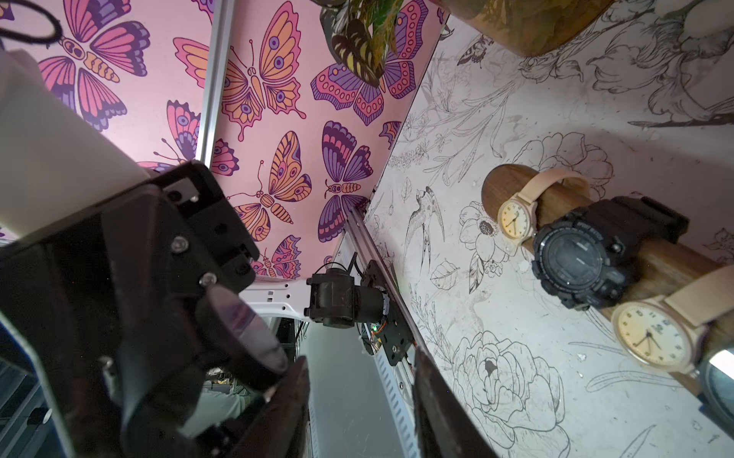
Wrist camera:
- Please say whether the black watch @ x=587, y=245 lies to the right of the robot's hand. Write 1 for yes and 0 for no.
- 1
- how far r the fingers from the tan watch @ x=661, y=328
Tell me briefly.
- Straight-line range from the fingertips to the tan watch @ x=661, y=328: 151 mm.
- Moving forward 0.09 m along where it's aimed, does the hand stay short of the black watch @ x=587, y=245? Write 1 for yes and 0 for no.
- 0
